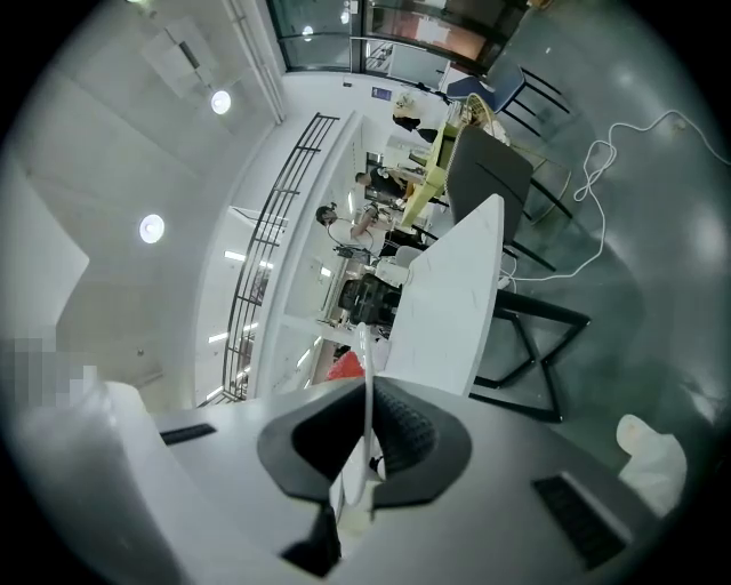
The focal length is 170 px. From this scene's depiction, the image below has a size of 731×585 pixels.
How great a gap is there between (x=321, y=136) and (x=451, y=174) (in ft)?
16.96

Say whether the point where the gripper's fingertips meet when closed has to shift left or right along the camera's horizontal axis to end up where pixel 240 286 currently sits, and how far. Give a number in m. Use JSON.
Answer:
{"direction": "left", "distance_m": 3.021}

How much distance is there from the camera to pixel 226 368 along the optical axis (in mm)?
3511

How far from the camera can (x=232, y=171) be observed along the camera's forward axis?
3.32 metres

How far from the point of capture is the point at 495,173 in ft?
1.64

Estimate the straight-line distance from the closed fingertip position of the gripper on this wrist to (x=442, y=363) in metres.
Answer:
0.34

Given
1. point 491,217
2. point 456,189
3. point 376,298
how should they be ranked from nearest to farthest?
1. point 491,217
2. point 456,189
3. point 376,298

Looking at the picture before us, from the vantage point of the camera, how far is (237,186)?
11.646 feet

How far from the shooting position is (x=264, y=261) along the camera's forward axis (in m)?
3.63

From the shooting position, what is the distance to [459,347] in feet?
1.06

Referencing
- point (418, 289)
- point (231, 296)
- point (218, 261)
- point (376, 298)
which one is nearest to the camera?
point (418, 289)

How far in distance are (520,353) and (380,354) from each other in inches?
33.15

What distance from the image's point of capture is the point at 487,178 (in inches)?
20.03

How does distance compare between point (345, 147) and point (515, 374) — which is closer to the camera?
point (515, 374)

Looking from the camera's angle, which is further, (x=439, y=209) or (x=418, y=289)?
(x=439, y=209)

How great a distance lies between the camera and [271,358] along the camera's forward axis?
335.7cm

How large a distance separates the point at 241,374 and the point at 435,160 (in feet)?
18.43

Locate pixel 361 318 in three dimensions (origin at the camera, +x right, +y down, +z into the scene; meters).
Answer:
(-0.076, 0.260, 1.718)

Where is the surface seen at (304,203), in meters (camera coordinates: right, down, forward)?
(-1.374, -1.877, 3.318)

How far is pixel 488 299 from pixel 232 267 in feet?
23.14

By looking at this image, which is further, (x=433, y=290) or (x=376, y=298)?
(x=376, y=298)

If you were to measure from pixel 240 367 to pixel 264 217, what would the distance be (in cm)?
380.7

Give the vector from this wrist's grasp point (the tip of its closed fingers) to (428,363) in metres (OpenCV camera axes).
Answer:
(0.168, 0.140, 0.327)

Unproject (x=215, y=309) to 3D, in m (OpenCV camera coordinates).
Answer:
(-5.233, 0.571, 4.737)

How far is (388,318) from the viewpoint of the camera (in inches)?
70.19

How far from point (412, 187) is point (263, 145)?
4903 millimetres

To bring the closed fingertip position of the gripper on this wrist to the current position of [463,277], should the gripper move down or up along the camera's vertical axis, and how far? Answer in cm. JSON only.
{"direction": "up", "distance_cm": 9.1}
